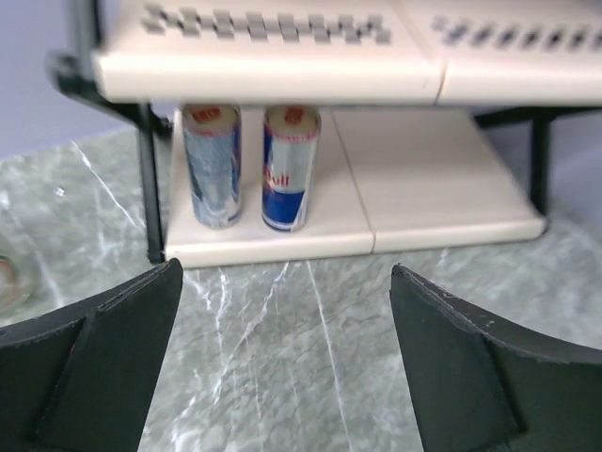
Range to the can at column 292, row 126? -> Approximately 32.1 centimeters
